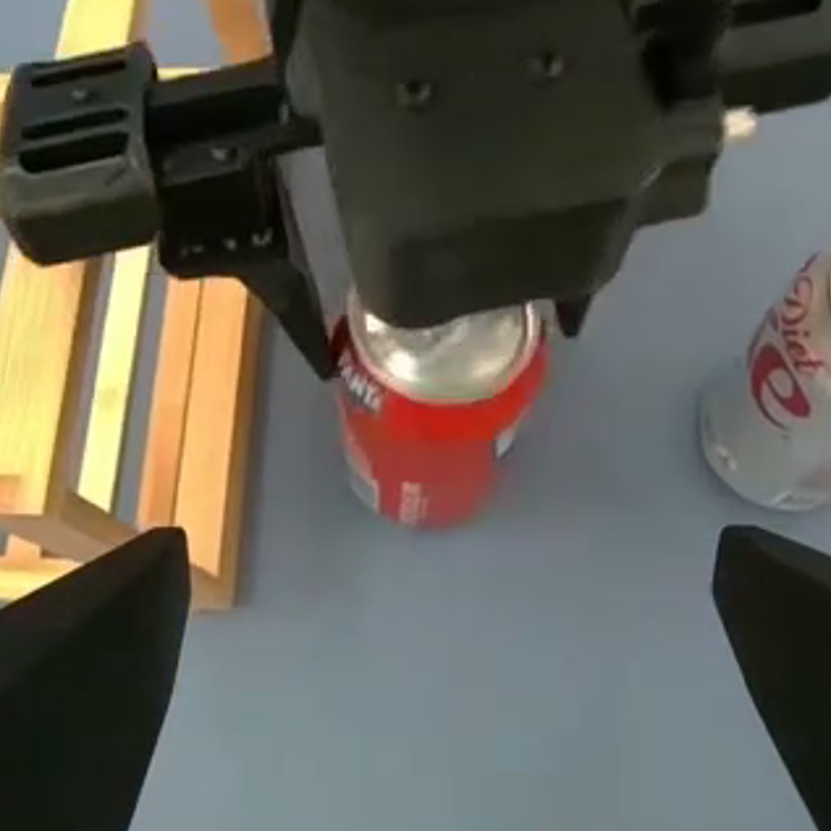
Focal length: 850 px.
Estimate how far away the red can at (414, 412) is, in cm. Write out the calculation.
Actual size ≈ 5.4 cm
Edges: (340, 409), (524, 417)
Size in pixels = √((524 − 340)² + (417 − 409)²) = 184 px
Distance from the camera = focal length × actual size / size in pixels = 850 × 5.4 / 184 = 24.9 cm
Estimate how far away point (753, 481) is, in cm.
32.6
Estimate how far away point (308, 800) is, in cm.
31.5
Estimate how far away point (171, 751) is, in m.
0.324
